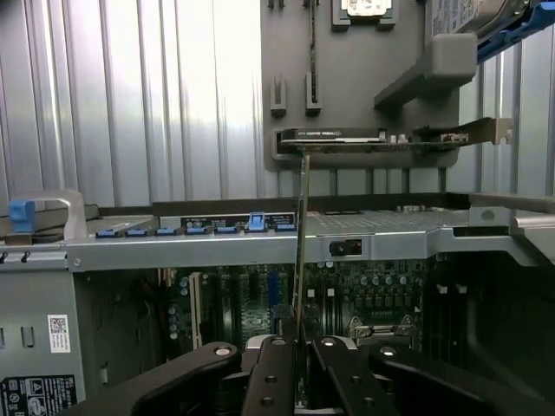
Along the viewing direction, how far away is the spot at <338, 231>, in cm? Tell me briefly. Depth: 22.0 centimetres.
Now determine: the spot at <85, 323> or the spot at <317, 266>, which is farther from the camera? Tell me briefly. Probably the spot at <317, 266>.
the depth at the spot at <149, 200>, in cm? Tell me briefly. Roughly 37.3 centimetres from the viewpoint.
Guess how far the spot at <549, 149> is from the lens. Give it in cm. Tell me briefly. Close to 36.6 centimetres.
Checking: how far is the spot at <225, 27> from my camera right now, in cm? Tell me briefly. About 35.7 centimetres.
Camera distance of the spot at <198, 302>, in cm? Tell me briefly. Somewhere near 35.5 centimetres.
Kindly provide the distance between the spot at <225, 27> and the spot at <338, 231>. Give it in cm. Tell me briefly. Roughly 26.5 centimetres in a straight line.
